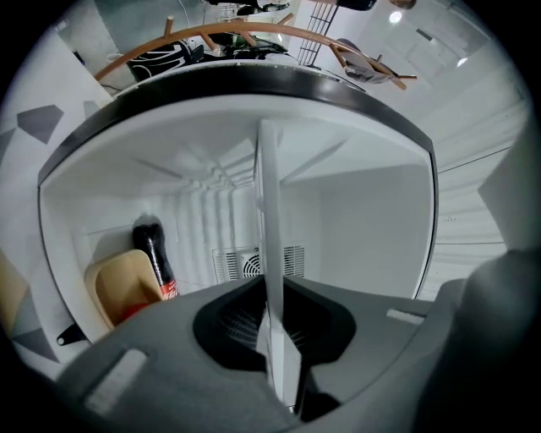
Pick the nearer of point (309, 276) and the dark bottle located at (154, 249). the dark bottle located at (154, 249)
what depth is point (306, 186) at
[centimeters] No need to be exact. 25 centimeters
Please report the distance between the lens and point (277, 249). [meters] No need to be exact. 0.08 meters
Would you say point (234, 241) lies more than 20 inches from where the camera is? no
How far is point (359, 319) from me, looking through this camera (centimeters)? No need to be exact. 4 centimeters
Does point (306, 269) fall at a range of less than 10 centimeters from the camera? no
